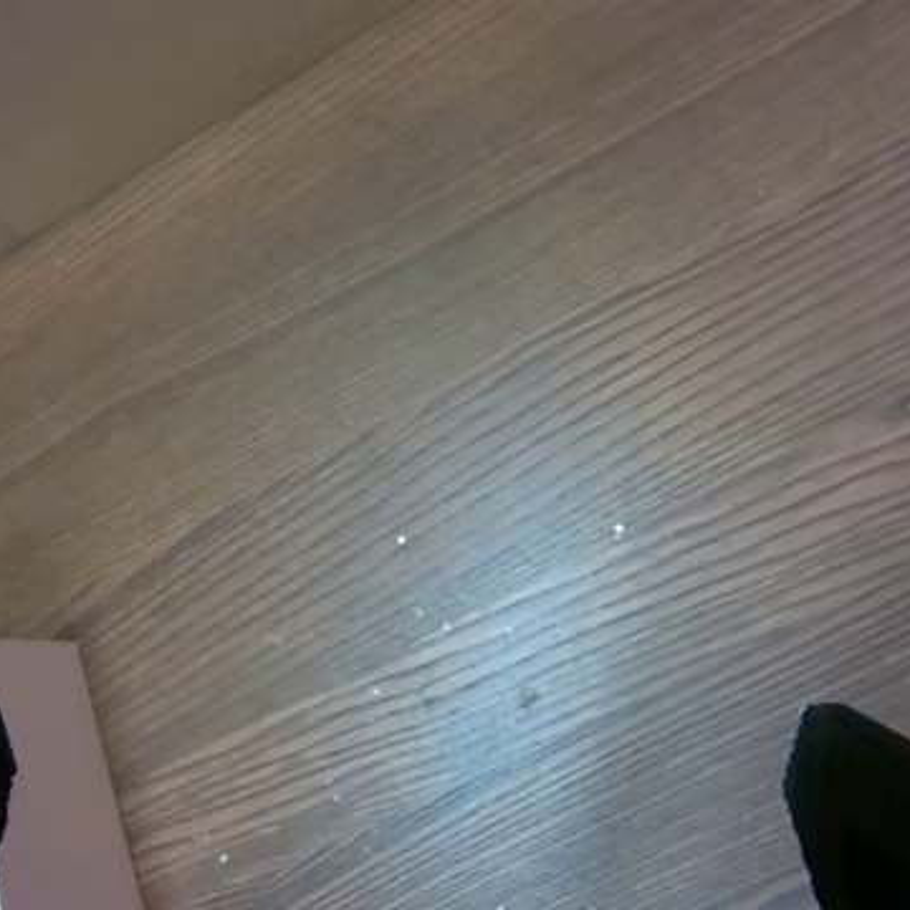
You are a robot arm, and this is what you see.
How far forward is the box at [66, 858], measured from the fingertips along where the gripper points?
0.209 metres
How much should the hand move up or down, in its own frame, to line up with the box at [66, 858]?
down by 0.278 metres
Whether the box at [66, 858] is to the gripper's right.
no
